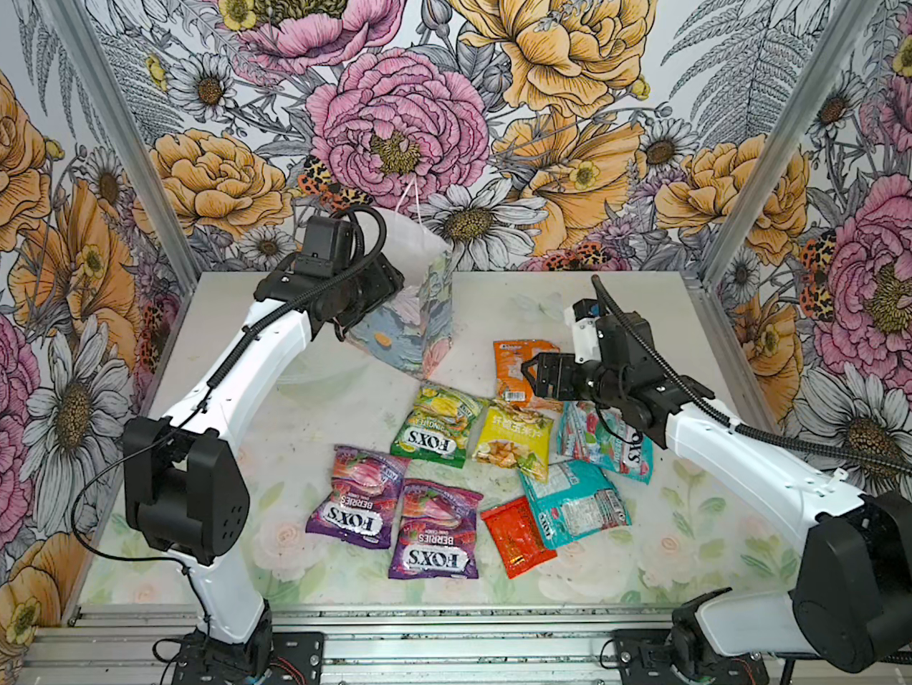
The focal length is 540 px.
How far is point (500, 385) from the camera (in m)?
1.032
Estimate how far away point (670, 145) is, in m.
1.036
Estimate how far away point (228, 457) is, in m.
0.487
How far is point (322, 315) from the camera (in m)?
0.628
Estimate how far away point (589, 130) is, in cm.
101.2
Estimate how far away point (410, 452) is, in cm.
95.3
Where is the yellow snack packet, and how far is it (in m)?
(513, 437), 0.943 m
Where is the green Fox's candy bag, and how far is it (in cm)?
(438, 430), 95.4 cm
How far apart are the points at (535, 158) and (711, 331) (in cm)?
53.3
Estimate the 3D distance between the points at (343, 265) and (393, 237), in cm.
32.2
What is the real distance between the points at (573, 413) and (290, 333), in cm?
58.2
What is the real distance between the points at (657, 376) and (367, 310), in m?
0.400
